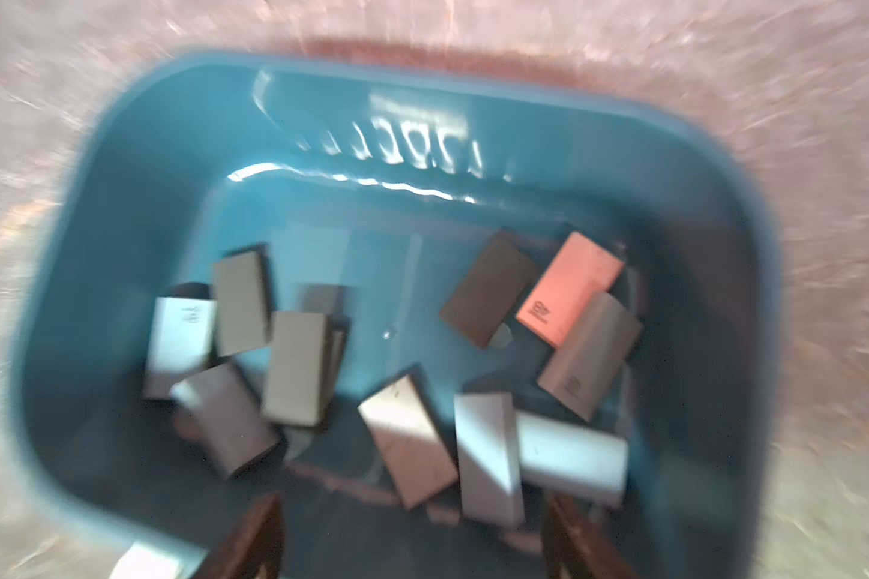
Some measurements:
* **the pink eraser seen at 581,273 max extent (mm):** 45
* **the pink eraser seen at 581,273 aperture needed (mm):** 22
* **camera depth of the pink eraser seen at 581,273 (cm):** 17
